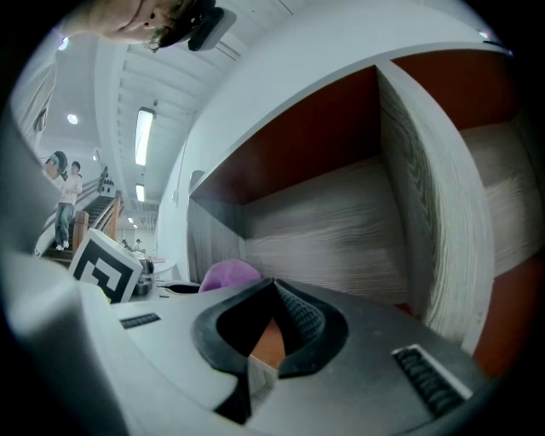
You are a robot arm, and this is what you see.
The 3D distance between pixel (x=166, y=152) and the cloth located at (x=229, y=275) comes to 269.9 centimetres.
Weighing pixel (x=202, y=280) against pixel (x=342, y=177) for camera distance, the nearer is pixel (x=342, y=177).
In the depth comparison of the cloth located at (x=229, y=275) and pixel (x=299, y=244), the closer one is the cloth located at (x=229, y=275).
